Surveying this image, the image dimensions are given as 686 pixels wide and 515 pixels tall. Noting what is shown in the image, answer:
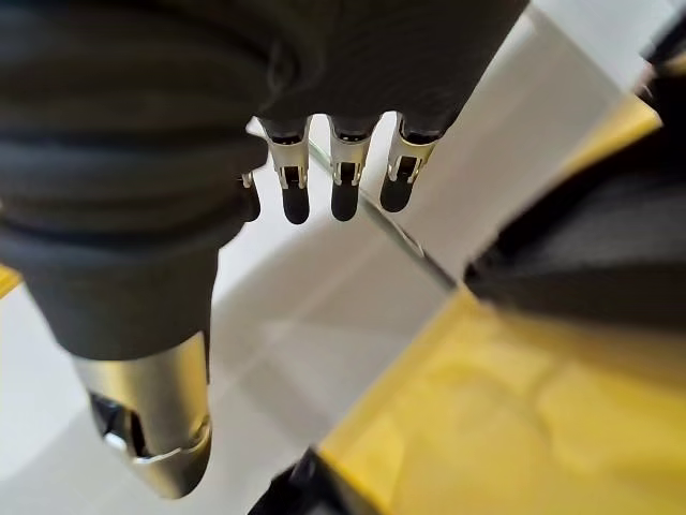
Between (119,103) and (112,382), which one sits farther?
(112,382)

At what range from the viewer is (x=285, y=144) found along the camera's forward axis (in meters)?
0.144

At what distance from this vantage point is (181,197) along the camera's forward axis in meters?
0.062

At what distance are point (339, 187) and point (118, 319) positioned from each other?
0.460ft

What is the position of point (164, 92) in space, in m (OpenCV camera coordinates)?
(-0.024, -0.027, 0.050)

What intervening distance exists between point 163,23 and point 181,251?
1.45 inches

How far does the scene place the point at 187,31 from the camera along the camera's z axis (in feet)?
0.153

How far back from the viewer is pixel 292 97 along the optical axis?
0.079 meters

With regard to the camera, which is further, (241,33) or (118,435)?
(118,435)

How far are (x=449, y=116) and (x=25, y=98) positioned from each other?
0.094m

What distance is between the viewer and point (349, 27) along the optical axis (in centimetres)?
6.2

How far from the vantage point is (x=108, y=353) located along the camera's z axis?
2.89 inches

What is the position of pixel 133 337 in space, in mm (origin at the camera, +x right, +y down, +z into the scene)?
(-41, 14, 73)

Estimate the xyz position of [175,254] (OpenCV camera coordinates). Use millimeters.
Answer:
(-30, -4, 66)

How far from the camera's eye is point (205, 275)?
74 millimetres

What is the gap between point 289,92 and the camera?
0.071 m

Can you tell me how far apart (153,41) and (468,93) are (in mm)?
73

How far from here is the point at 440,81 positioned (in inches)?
3.05

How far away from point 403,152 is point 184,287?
10.4cm

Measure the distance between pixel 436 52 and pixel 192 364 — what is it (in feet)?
0.291

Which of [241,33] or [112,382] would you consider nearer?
[241,33]
